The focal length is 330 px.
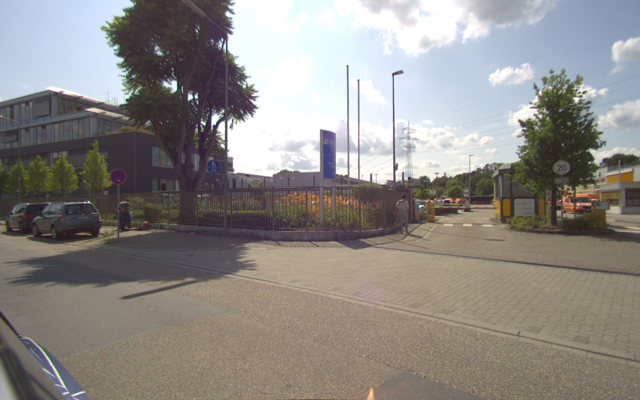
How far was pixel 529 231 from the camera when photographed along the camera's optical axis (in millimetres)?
14248

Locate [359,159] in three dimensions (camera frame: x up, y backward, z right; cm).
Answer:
(209, -1810, 242)

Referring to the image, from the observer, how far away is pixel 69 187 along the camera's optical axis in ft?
93.8

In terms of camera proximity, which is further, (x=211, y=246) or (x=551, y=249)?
(x=211, y=246)

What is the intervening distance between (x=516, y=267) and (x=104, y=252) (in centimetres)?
1232

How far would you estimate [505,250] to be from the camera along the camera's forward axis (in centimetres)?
976

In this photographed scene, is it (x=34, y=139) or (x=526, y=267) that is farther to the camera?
(x=34, y=139)

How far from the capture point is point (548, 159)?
46.7ft

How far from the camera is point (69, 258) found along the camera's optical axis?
9.62m

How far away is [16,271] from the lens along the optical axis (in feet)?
24.8

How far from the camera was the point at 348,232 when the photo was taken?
13231mm

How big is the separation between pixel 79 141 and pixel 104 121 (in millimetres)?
3842

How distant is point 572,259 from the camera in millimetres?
8003

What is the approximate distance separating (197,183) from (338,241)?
9.78 meters

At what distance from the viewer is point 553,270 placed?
22.7ft

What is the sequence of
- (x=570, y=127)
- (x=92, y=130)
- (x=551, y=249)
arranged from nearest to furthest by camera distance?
(x=551, y=249), (x=570, y=127), (x=92, y=130)

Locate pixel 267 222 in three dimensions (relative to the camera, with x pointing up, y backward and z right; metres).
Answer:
(-0.88, -12.88, -1.83)

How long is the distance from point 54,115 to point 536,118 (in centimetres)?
5462

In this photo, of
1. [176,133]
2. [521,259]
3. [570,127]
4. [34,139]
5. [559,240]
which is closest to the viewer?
[521,259]

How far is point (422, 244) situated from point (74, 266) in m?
10.2

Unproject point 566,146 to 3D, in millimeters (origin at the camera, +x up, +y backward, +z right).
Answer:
(2192, -14351, 10862)

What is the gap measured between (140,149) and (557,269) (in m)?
40.7

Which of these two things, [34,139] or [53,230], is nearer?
[53,230]
